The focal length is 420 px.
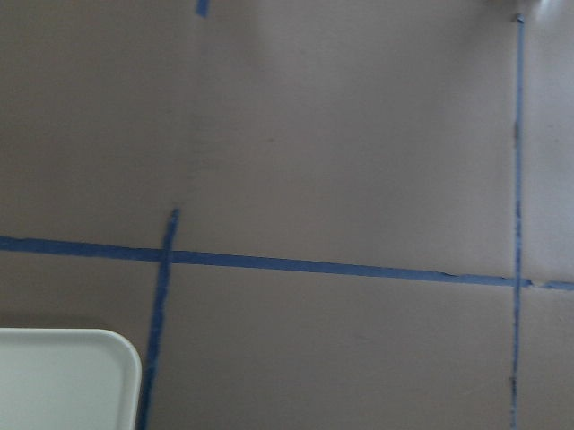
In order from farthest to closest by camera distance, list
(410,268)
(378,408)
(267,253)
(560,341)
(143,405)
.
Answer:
(560,341)
(410,268)
(378,408)
(267,253)
(143,405)

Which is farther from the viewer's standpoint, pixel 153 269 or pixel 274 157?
pixel 274 157

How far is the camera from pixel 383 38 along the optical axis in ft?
1.440

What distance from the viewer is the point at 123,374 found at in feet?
1.005

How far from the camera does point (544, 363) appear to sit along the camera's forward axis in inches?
19.51

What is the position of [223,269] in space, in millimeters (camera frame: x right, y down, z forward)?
(-53, 43, 349)

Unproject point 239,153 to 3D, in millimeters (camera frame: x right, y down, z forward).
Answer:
(-42, -56, 363)

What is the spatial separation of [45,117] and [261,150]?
16.9cm

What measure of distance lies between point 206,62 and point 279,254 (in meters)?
0.179

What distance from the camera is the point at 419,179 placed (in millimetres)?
442

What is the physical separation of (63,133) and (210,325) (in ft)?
0.610

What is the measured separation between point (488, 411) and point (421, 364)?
108 mm

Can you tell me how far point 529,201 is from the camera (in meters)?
0.509

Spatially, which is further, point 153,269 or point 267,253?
point 267,253

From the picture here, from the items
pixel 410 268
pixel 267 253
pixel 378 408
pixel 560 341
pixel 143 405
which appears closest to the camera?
pixel 143 405

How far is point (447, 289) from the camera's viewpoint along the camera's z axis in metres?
0.444

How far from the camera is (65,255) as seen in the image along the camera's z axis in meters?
0.303

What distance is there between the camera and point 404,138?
439mm

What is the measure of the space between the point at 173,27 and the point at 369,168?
0.724ft

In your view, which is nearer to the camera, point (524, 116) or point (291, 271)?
point (291, 271)

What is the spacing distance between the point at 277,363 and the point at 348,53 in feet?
1.002

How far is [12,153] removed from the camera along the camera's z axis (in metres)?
0.295

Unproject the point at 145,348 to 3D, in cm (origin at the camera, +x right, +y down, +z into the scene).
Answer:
(-10.8, 10.1, 31.9)
